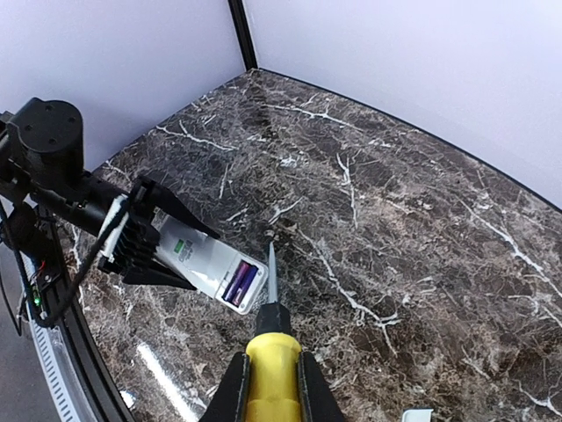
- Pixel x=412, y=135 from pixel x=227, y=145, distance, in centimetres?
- Measured in 3D, the distance from pixel x=412, y=135 to pixel x=227, y=145 is 38.1 centimetres.
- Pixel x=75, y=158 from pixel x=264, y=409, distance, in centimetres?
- Measured in 3D, the distance from pixel x=75, y=158 to pixel x=264, y=409 is 23.9 centimetres.
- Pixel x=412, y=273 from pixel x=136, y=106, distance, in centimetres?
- Measured in 3D, the distance from pixel x=412, y=273 to pixel x=136, y=106 is 75.0 centimetres.
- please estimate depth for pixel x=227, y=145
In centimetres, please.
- From where the picture was taken, pixel x=227, y=145 is about 62.0 centimetres away.
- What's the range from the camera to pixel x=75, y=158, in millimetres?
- In camera coordinates, pixel x=75, y=158 has a depth of 212 millimetres.
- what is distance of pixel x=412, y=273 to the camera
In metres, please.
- The distance from the camera to pixel x=412, y=273 is 0.379 metres.
